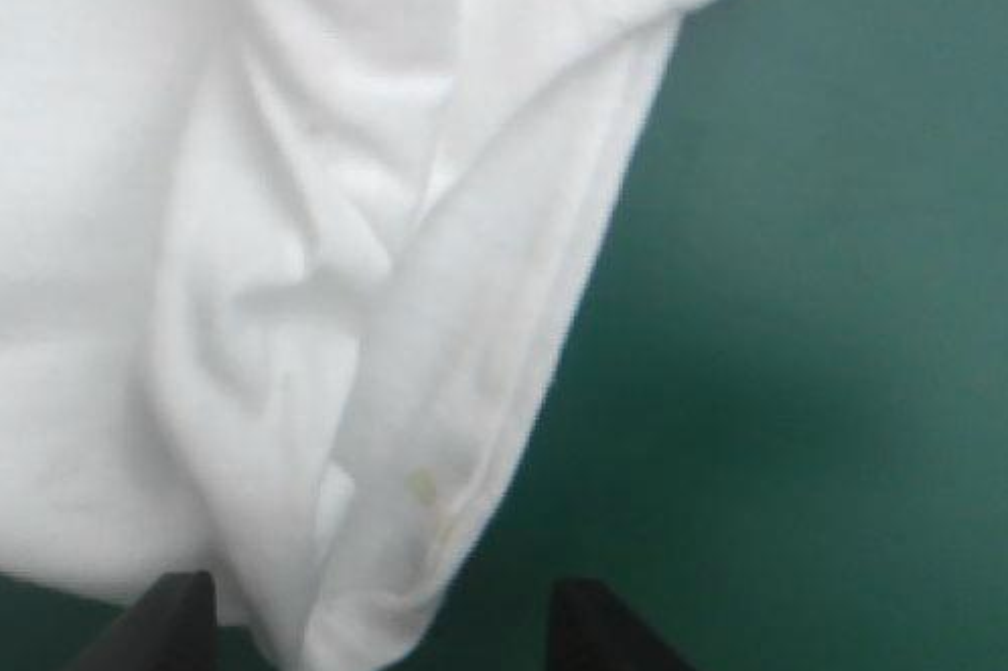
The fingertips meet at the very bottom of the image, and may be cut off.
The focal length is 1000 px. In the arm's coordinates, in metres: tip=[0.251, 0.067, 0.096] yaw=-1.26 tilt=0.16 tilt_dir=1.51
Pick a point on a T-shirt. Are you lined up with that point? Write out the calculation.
T-shirt: pixel (142, 260)
Spot straight below the gripper: (391, 602)
Offset right in the picture ≈ -0.033 m
Offset up in the picture ≈ 0.043 m
Picture right, in the arm's axes = (cos(yaw), sin(yaw)) = (cos(-1.26), sin(-1.26)) = (0.306, -0.952)
Picture up, in the arm's axes = (-sin(yaw), cos(yaw)) = (0.952, 0.306)
Move = offset right · picture right + offset up · picture up = -0.033 · (0.306, -0.952) + 0.043 · (0.952, 0.306) = (0.031, 0.045) m
New position = tip + move = (0.251, 0.067) + (0.031, 0.045) = (0.282, 0.112) m
Distance to move = √(0.031² + 0.045²) = 0.055 m
Lined up (within 0.02 m)? 0.055 ≥ 0.02, so no
